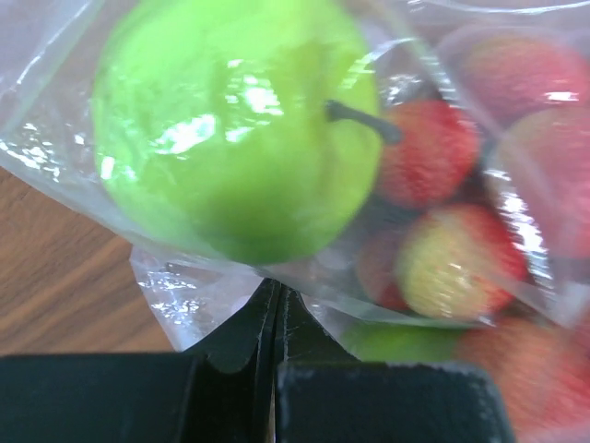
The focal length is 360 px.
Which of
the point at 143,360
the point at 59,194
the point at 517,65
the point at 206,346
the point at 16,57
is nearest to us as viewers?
the point at 143,360

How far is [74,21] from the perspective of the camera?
4.69 inches

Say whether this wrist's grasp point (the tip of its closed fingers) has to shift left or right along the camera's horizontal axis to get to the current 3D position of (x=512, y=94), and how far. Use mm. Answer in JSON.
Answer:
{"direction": "right", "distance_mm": 72}

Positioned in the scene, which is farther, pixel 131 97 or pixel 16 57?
pixel 16 57

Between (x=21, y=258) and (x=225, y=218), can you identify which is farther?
(x=21, y=258)

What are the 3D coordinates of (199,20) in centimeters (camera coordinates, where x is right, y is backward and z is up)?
(-2.6, -9.1, 5.2)

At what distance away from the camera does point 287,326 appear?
0.302 ft

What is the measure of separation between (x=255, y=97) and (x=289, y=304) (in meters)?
0.06

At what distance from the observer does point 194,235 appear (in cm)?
9.6

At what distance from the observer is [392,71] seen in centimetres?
11.8

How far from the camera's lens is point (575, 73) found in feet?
0.35

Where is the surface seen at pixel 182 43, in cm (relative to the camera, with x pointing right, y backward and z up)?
(-3.0, -9.0, 4.6)

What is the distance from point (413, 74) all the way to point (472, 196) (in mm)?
44

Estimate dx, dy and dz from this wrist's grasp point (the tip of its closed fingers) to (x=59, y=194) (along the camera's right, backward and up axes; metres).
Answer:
(-0.096, -0.005, 0.037)

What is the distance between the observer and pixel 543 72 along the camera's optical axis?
106mm

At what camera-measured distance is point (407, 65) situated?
11.8cm

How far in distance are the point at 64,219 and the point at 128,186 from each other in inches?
3.64

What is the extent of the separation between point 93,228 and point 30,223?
0.03 metres

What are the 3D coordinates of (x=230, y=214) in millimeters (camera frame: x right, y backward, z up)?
(-18, -92, 3)

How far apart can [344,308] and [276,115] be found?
9.1 cm

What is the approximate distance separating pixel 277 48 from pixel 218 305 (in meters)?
0.12

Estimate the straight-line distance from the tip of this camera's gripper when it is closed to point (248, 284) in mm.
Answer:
26

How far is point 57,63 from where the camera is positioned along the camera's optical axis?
125 mm

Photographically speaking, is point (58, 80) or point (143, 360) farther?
point (58, 80)

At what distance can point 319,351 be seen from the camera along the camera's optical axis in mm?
76

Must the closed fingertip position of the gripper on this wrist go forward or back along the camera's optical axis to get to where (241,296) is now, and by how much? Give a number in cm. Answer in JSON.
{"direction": "forward", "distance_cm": 2.3}

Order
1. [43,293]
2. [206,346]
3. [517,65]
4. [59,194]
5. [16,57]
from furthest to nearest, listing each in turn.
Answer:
[43,293]
[59,194]
[16,57]
[517,65]
[206,346]
